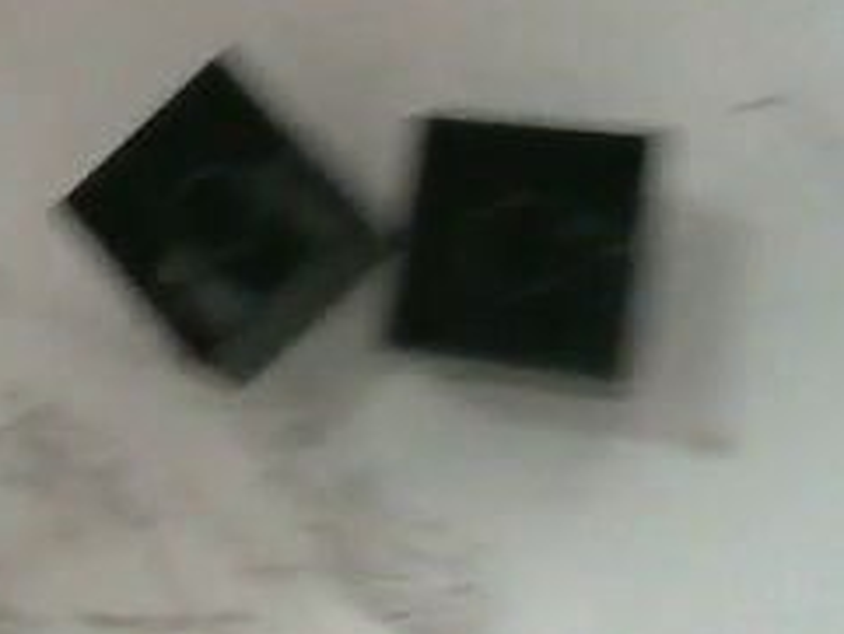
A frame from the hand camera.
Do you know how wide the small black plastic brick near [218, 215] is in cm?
3.4
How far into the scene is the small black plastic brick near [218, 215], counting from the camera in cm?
18.2
